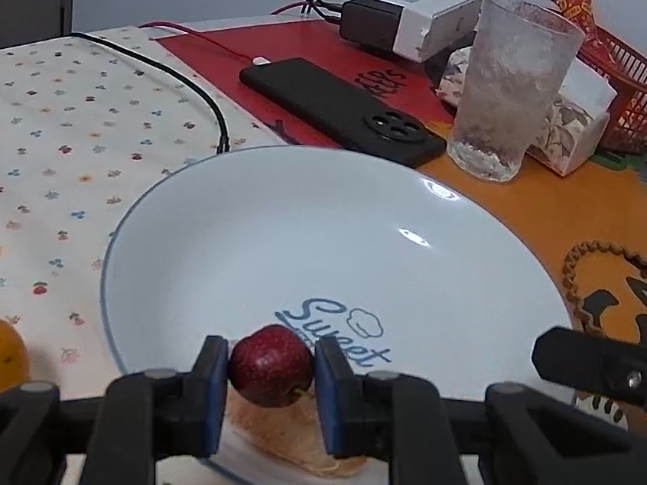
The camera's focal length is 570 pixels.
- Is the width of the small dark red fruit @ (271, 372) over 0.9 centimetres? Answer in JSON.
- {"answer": true}
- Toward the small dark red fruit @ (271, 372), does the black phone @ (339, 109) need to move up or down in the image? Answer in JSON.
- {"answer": "down"}
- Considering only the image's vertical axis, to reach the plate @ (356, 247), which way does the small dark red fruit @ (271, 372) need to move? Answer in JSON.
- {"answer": "up"}
